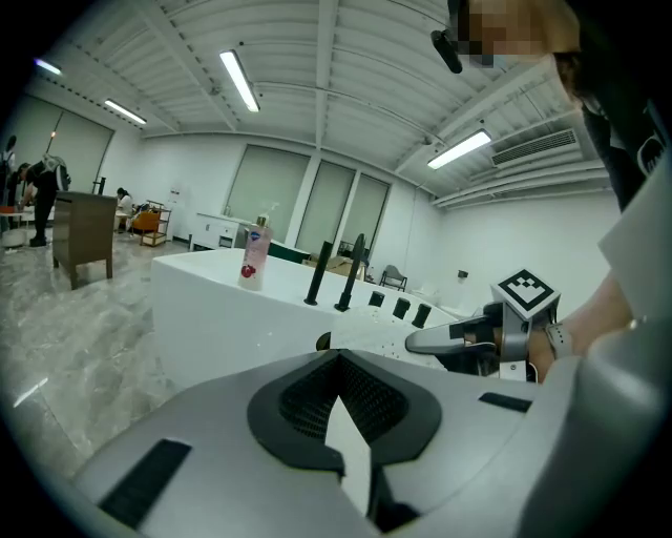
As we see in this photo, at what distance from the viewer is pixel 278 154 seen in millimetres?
2966

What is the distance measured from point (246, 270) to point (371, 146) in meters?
3.500

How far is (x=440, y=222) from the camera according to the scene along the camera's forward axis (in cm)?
354.6

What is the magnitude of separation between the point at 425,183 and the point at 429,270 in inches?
82.02

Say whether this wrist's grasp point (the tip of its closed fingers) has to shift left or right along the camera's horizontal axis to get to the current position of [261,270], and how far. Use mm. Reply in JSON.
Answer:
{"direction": "left", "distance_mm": 227}

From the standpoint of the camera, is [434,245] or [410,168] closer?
[410,168]

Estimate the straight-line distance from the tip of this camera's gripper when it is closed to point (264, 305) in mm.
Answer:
399

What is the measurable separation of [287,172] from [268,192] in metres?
0.601

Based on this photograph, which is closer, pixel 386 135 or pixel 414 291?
pixel 386 135

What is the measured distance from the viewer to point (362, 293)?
0.859 metres

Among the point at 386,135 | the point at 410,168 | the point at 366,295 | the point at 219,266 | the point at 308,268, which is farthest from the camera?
the point at 410,168

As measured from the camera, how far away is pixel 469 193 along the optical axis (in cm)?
237.3

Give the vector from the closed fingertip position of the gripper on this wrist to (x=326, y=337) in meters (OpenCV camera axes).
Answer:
(-0.040, 0.159, 0.370)

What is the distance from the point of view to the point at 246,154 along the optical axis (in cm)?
286.4

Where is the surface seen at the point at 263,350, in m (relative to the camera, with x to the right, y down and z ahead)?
(-0.239, 0.261, 0.463)

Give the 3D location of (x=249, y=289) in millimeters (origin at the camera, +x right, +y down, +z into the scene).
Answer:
(-256, 55, 434)

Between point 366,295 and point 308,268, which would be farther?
point 308,268

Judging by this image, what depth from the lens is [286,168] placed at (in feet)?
9.995

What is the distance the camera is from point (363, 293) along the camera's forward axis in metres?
0.869

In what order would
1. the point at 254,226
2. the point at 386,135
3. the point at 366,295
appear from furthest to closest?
the point at 386,135 → the point at 366,295 → the point at 254,226

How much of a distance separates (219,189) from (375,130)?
334.3 cm

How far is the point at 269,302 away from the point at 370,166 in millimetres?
3807

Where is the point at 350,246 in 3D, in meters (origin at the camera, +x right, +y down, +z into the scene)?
(0.313, -0.550, 3.536)

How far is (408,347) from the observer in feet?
0.583

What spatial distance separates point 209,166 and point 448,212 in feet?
19.008

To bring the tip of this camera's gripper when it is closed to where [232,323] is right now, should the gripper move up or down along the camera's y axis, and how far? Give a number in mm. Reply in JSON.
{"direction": "down", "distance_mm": 111}

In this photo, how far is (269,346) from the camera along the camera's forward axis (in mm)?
462
